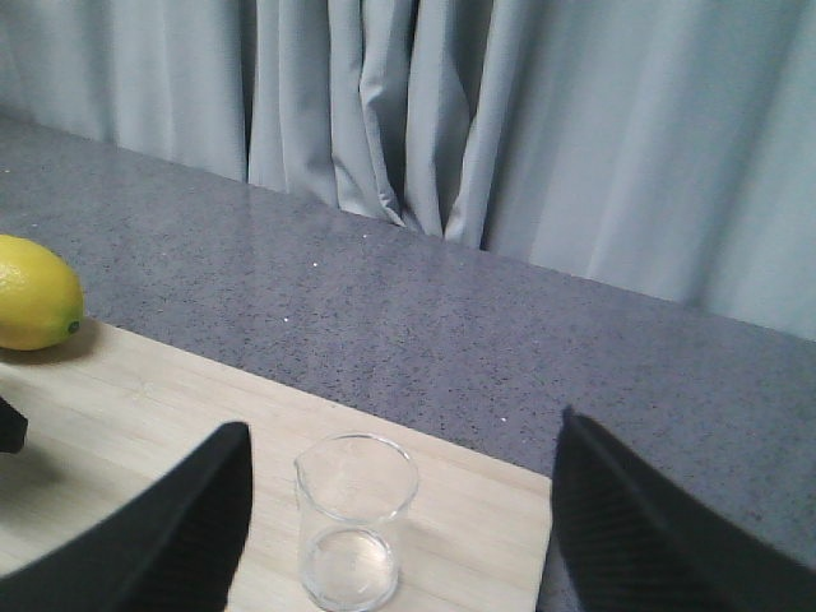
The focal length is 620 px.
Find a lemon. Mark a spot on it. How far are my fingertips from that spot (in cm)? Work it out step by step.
Where the fingertips would meet: at (416, 462), depth ~ 11.7 cm
Lemon: at (32, 293), depth ~ 35.8 cm
Ahead = object depth - fingertip depth = 35.8 - 11.7 = 24.1 cm
Right of the fingertips ~ -21.7 cm
Down from the fingertips ~ -3.1 cm
Total distance = sqrt(ahead**2 + right**2 + down**2) = sqrt(24.1**2 + (-21.7)**2 + (-3.1)**2) = 32.6 cm
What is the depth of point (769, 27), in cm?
50.6
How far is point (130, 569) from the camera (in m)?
0.069
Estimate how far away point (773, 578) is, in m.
0.067
